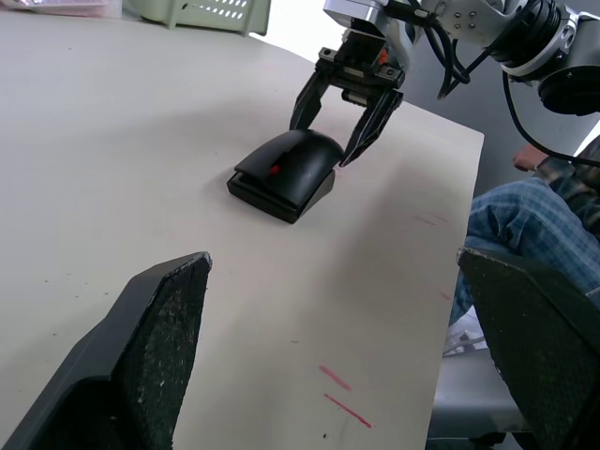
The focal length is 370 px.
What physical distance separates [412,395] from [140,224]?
164 mm

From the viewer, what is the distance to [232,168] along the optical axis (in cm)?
29.2

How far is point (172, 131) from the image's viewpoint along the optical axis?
311 millimetres

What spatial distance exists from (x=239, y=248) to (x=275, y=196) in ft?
0.160

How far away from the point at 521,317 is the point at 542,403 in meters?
0.016

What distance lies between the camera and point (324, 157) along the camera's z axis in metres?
0.279

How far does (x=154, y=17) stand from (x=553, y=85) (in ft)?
1.904

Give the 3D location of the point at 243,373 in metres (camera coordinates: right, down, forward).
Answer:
(-0.023, 0.060, 0.151)

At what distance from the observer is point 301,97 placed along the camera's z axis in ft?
1.031

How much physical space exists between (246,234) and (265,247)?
0.015m

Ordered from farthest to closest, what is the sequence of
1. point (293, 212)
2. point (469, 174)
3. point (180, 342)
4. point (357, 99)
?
point (469, 174) → point (357, 99) → point (293, 212) → point (180, 342)

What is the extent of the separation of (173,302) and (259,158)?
193 mm

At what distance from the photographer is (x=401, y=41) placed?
276 mm

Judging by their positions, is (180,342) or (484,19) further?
(484,19)

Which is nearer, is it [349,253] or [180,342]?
[180,342]

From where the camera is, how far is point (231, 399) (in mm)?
140

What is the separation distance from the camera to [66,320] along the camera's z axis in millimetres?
146

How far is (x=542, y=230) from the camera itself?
80.9cm

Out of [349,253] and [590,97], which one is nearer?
[349,253]

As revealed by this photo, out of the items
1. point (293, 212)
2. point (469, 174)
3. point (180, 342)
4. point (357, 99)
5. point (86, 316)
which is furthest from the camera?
point (469, 174)

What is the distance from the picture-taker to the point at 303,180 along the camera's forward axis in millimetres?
257

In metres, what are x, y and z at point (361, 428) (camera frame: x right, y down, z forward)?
(0.025, 0.080, 0.147)

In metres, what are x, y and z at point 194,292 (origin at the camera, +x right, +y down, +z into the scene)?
(-0.026, 0.016, 0.091)
